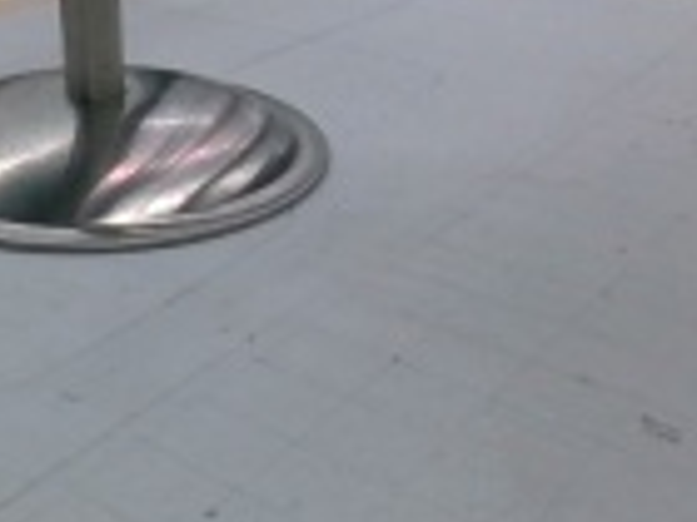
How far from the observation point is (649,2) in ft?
1.809

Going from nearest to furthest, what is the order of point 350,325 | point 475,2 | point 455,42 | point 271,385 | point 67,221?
point 271,385 < point 350,325 < point 67,221 < point 455,42 < point 475,2

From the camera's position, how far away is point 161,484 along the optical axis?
20.4 centimetres

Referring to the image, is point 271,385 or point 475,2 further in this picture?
point 475,2

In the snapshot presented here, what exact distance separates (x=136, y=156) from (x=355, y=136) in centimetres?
8.3

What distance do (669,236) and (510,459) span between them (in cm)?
12.2

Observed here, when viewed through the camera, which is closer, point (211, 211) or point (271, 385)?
point (271, 385)

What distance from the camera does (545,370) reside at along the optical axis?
252mm

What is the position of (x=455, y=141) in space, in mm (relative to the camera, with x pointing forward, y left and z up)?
(374, -34, 39)

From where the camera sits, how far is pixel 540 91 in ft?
1.404

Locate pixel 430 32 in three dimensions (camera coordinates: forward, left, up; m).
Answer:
(0.490, -0.033, 0.099)

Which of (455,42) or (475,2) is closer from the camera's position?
(455,42)

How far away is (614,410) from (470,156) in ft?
0.461

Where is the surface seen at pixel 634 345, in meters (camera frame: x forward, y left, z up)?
(0.265, -0.065, -0.020)

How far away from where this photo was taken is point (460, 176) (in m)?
0.349

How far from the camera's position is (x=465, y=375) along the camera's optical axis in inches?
9.71

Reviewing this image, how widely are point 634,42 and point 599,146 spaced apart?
132 mm

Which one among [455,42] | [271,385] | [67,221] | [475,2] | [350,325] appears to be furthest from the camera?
[475,2]

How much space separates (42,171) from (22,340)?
84 mm

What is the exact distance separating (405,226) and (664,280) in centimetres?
6.9

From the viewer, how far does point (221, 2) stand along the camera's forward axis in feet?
1.709

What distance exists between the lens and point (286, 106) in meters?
0.379

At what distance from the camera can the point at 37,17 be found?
19.08 inches
